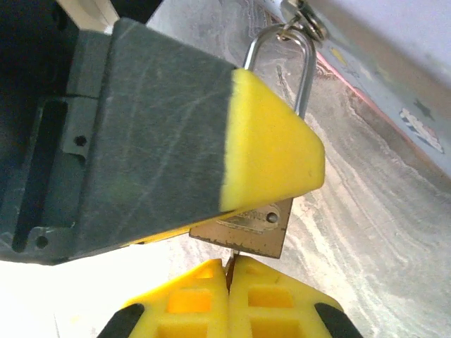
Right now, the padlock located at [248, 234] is 1.9 cm from the gripper tips.
